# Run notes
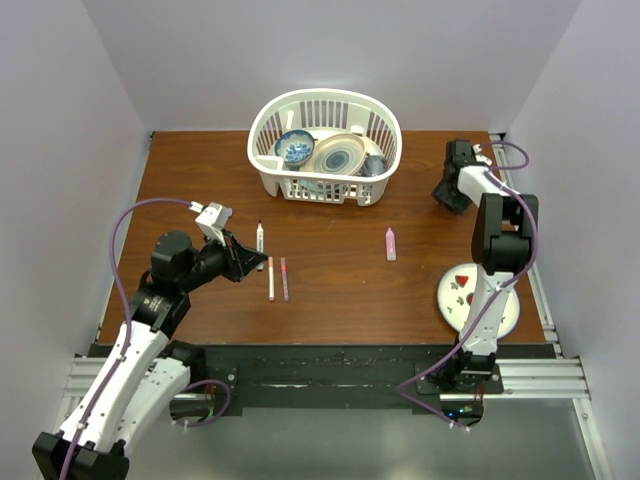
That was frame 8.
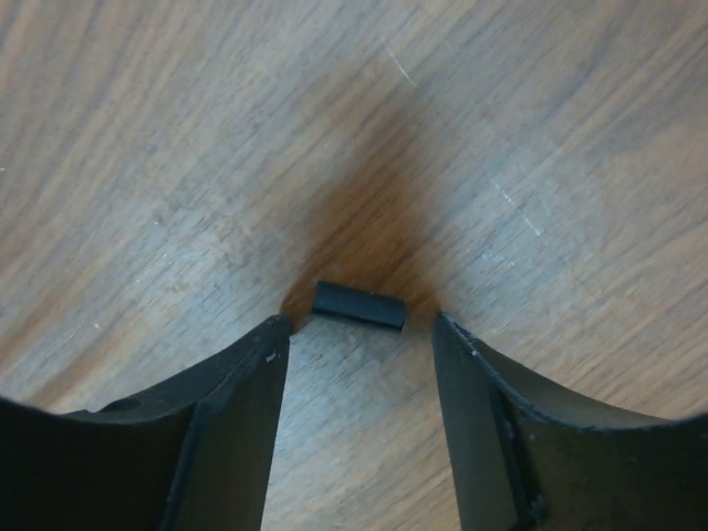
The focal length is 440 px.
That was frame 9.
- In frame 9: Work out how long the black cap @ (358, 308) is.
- 1.2 inches
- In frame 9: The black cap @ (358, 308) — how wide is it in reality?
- 0.4 inches
